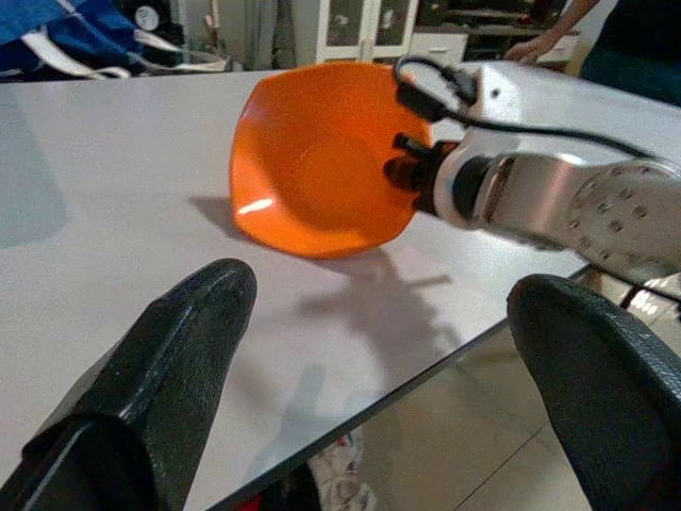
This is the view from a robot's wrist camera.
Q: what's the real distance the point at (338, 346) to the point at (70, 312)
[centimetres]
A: 17.6 centimetres
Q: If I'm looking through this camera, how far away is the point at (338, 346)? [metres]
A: 0.288 metres
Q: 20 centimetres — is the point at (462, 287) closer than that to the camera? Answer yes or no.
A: no
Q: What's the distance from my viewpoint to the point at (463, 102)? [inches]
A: 12.7 inches
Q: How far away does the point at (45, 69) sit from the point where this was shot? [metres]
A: 0.739 metres
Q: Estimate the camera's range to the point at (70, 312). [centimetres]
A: 28.3 centimetres
